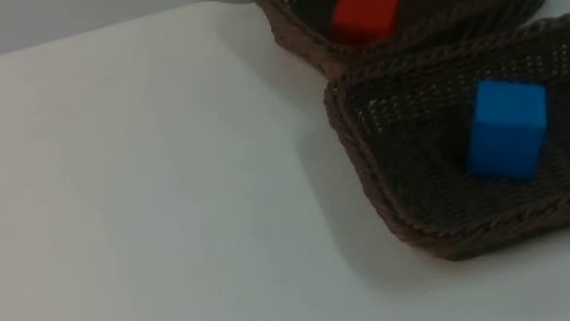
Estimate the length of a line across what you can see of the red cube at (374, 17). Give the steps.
Physical span ≈ 5.2 cm
Edges: (334, 13), (396, 20)
Span in pixels = √((396 - 334)² + (20 - 13)²) = 62 px
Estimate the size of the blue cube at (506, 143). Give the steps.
Physical span ≈ 7.0 cm
Edges: (503, 178), (513, 83)
Span in pixels = √((513 - 503)² + (178 - 83)²) = 96 px
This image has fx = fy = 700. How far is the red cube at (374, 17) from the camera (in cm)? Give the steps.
Distance from the camera = focal length × physical span / span in pixels = 700 × 5.2 / 62 = 58.7 cm
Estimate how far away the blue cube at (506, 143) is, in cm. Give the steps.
Distance from the camera = focal length × physical span / span in pixels = 700 × 7.0 / 96 = 51.0 cm
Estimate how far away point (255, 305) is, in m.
0.489
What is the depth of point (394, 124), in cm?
57.3
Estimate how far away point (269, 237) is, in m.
0.529
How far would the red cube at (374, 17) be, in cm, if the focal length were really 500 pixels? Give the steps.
Distance from the camera = focal length × physical span / span in pixels = 500 × 5.2 / 62 = 41.9 cm
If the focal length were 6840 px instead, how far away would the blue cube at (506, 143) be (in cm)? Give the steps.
Distance from the camera = focal length × physical span / span in pixels = 6840 × 7.0 / 96 = 498.8 cm
